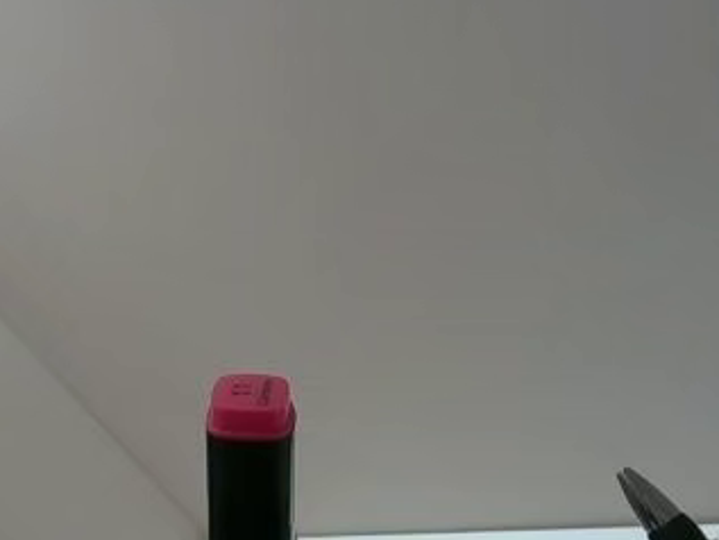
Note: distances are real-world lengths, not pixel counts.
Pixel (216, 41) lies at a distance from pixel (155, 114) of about 7.9 cm.
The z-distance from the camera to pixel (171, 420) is 72.5 cm.
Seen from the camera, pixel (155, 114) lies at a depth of 46.5 cm.
